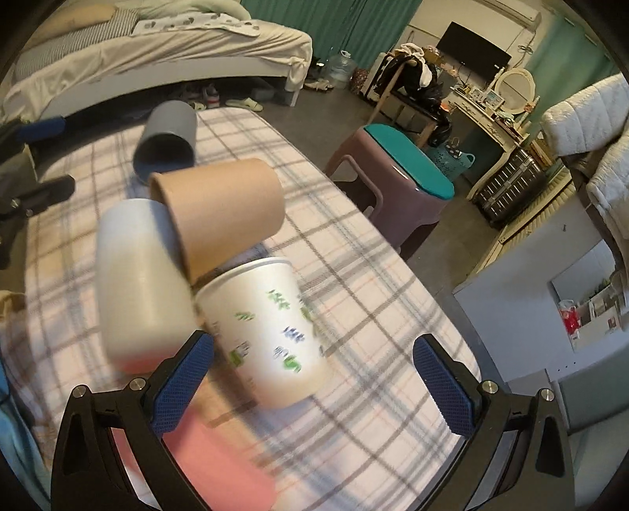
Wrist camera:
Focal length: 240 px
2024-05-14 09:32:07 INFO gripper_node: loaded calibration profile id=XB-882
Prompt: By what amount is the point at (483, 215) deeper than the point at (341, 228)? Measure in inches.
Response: 58.0

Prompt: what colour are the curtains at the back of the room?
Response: teal green

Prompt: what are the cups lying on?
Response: They're on a plaid cloth covering a table.

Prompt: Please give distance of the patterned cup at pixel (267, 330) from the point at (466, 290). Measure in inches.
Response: 44.3

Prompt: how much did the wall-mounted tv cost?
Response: Can't tell the TV's price from a photo.

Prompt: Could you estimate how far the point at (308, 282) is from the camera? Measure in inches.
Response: 8.7

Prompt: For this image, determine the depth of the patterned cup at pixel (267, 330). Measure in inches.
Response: 4.9

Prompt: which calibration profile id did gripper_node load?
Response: It loaded calibration profile XB-882.

